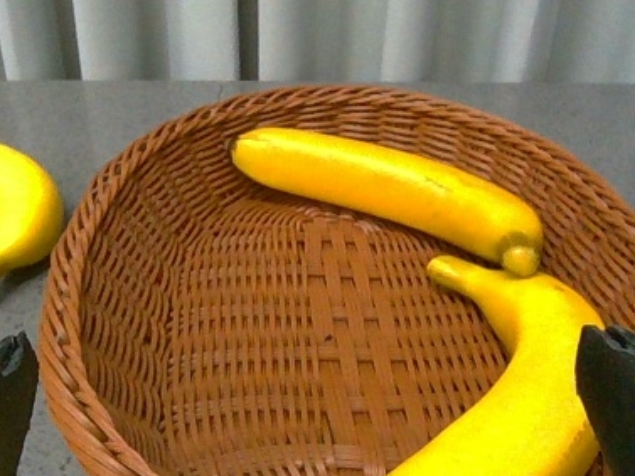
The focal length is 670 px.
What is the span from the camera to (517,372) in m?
0.270

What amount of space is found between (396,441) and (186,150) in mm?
204

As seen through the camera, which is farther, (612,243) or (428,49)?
(428,49)

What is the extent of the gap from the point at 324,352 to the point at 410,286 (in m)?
0.070

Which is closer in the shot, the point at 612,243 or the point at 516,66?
the point at 612,243

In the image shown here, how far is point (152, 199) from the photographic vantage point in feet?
1.183

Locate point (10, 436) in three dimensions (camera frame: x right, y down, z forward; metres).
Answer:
(-0.042, 0.027, 0.088)

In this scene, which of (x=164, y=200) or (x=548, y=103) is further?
(x=548, y=103)

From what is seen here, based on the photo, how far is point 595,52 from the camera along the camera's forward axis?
0.701m

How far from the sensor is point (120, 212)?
1.079ft

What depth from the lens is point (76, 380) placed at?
220 mm

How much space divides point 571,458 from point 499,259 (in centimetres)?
12.0

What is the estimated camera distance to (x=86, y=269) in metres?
0.279

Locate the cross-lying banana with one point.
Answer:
[383,190]

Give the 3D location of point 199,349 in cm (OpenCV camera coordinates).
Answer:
(-5.5, 5.2, 31.3)

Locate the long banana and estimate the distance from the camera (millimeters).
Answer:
(484,441), 238 millimeters

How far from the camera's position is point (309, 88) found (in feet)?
1.447

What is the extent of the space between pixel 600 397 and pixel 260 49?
1.939 feet

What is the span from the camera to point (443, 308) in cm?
35.2
